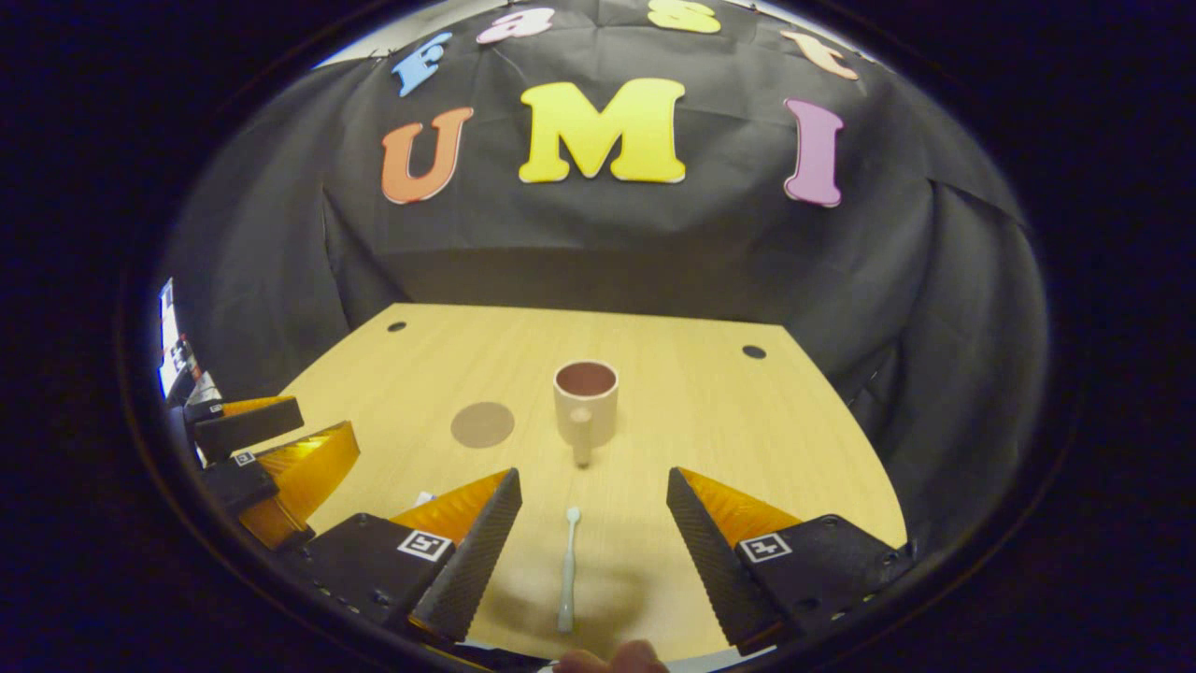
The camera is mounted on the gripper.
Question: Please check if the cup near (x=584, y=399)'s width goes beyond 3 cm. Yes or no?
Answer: Yes

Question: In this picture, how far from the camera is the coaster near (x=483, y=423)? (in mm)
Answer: 402 mm

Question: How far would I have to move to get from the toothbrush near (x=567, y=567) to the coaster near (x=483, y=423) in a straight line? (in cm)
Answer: 24.9 cm

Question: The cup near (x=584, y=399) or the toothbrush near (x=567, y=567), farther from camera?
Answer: The cup

